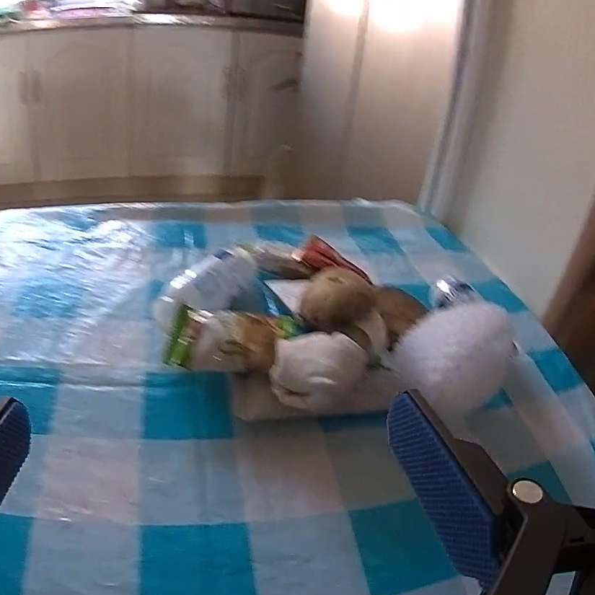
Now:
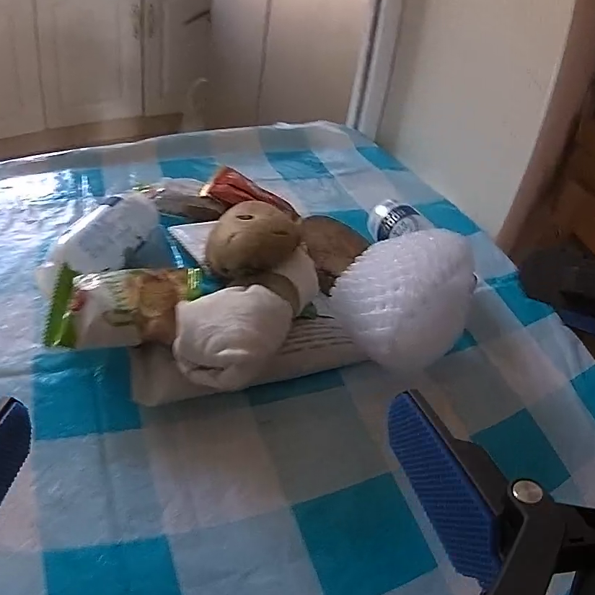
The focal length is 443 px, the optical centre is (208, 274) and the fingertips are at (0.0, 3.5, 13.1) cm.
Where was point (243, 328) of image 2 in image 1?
[330, 364]
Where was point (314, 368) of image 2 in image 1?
[376, 408]
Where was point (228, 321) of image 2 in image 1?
[318, 357]
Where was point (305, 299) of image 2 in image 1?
[375, 351]
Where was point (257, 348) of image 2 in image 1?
[339, 381]
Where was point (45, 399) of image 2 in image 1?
[152, 407]
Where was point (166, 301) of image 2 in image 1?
[265, 339]
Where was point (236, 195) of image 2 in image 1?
[323, 261]
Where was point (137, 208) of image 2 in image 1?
[243, 263]
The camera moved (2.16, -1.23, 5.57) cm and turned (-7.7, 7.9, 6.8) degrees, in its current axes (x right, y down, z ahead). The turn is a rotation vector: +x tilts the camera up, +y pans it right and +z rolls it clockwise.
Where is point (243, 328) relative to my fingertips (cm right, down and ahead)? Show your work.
Match in image 1: (330, 364)
Lens distortion: small
Without the rotation = (330, 364) rotated by (7.7, -7.9, -6.8) degrees = (271, 291)
Shift in y = 291 - 328 = -37 px
Pixels from centre = 291 - 274 = 17 px
Depth = (focal length * move down - pixels from centre * move ahead) / shift = (443 * (-1.23) - 17 * 5.57) / (-37) = (-544.89 - 94.69) / (-37) = -639.58 / (-37) = 17.3 cm
Right of the camera = (x - centre x) * depth / focal length = (243 - 208) * 17.3 / 443 = 1.4 cm
Down from the camera = (y - centre y) * depth / focal length = (328 - 274) * 17.3 / 443 = 2.1 cm
From the fingertips = (right, down, depth) - fingertips = (1.4, 2.1, 17.3) - (0.0, 3.5, 13.1) = (1.4, -1.4, 4.2) cm
Is that point where the fingertips would close? no
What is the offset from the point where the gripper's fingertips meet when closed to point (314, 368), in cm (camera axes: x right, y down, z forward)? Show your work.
Match in image 1: (376, 408)
Lens distortion: too large to triangulate
Depth: about 22.8 cm
Right of the camera: about 5.7 cm
Down from the camera: about 5.0 cm
From the fingertips = (right, down, depth) - fingertips = (5.7, 5.0, 22.8) - (0.0, 3.5, 13.1) = (5.7, 1.5, 9.7) cm
Is that point where the fingertips would close? no
